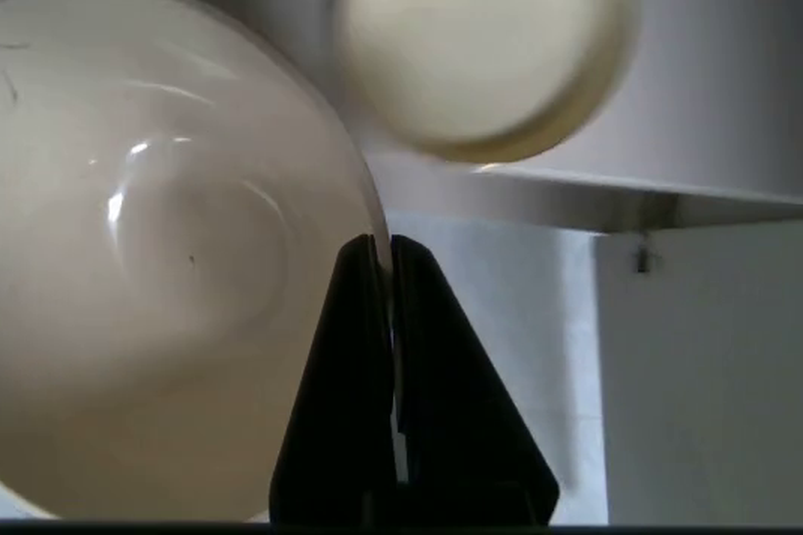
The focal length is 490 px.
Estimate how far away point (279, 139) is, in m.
0.156
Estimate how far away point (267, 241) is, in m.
0.178
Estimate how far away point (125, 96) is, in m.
0.161
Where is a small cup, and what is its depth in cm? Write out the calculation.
Pixel: (478, 69)
Endpoints: (345, 79), (620, 79)
Span in pixels = 620 - 345 = 275 px
True span ≈ 16.0 cm
Distance = focal length × true span / span in pixels = 490 × 16.0 / 275 = 28.5 cm
